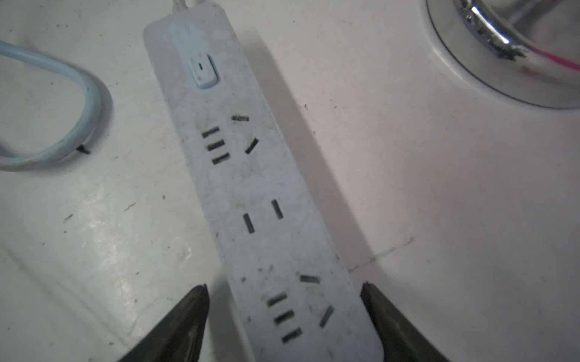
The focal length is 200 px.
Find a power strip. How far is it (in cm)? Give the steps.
Position in the image: (304, 317)
Edge pixels: (206, 219), (300, 176)
Apparent size = √((300 − 206)² + (219 − 176)²) = 103 px
Actual size ≈ 4.0 cm
Depth = focal length × actual size ÷ apparent size = 200 × 4.0 ÷ 103 = 7.8 cm
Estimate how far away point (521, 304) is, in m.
0.11
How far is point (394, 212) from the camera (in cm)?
11.7
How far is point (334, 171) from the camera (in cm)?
12.0
